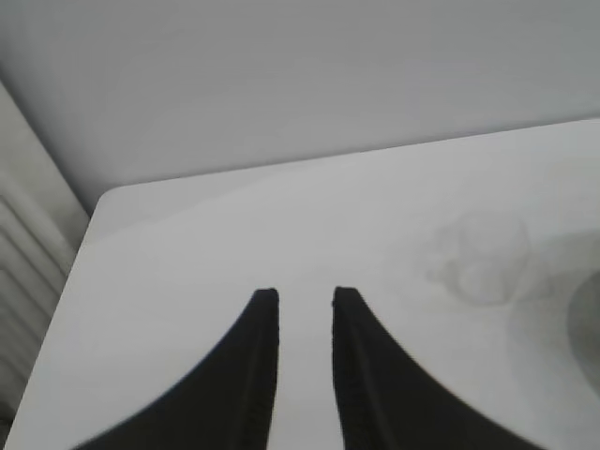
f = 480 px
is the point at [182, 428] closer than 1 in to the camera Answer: Nope
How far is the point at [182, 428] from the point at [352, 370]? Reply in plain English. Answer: The point at [352, 370] lies at a distance from the point at [182, 428] of about 1.4 in.
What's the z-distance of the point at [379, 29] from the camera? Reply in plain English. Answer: The distance from the camera to the point at [379, 29] comes out to 23.5 in.
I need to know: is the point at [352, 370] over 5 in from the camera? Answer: Nope
